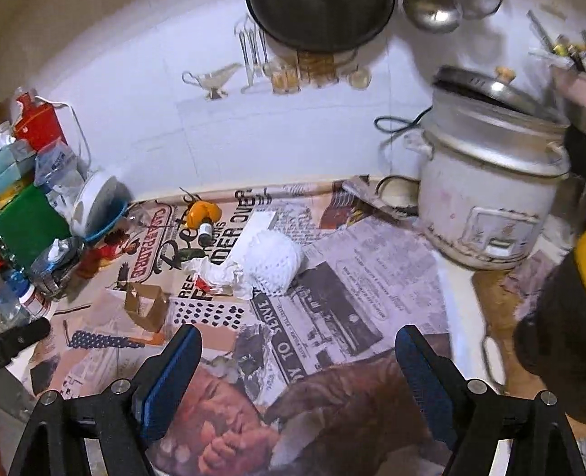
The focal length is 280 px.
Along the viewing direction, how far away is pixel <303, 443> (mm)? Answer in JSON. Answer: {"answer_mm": 245}
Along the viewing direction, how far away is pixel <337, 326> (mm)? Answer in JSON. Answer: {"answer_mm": 361}
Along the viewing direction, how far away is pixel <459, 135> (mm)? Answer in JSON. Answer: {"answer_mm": 294}
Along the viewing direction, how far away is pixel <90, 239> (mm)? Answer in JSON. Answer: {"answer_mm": 554}
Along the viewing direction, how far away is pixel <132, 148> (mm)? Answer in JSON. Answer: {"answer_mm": 596}
